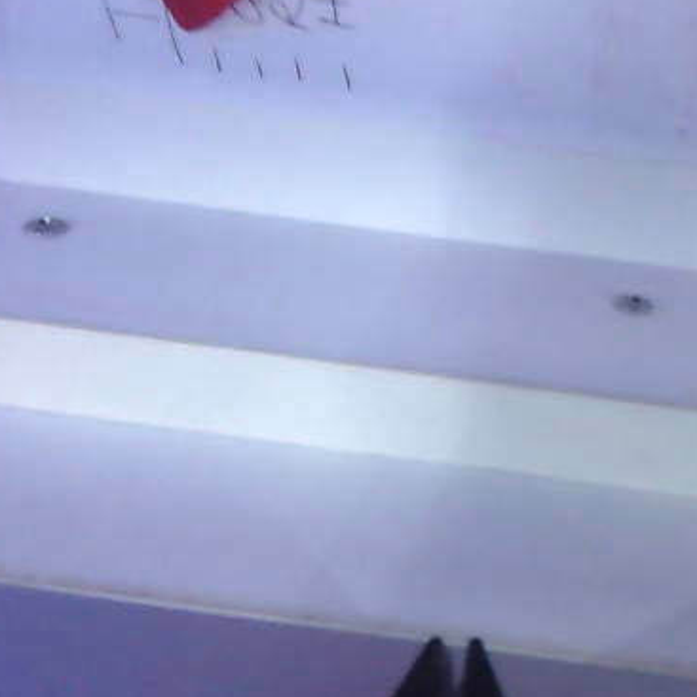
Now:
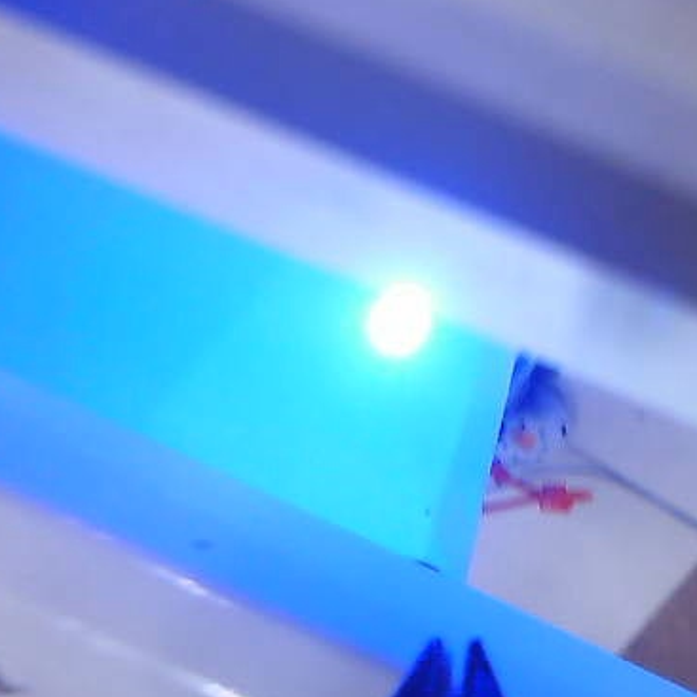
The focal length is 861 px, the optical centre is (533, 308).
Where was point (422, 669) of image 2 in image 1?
on the gripper
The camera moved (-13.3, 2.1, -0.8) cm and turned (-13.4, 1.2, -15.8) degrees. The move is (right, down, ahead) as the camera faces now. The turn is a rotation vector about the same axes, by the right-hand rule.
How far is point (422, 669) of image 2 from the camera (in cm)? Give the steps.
Match in image 1: it moves with the camera, so can't triangulate
Estimated depth ≈ 8.8 cm
